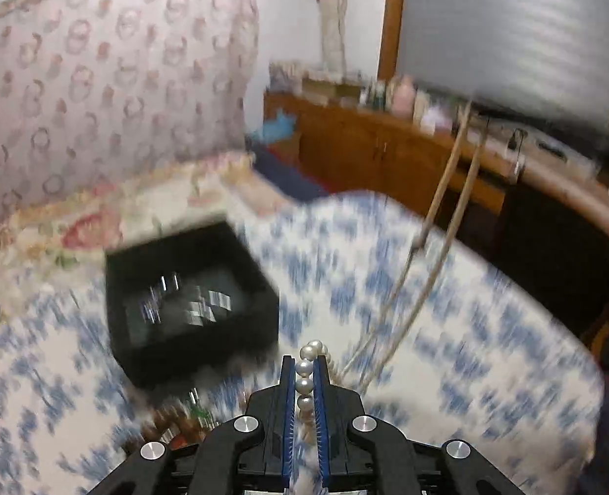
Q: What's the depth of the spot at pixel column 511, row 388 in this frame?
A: 8.3 inches
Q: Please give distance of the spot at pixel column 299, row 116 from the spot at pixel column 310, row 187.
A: 37.7 inches
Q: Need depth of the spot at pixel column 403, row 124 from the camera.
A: 54.7 inches
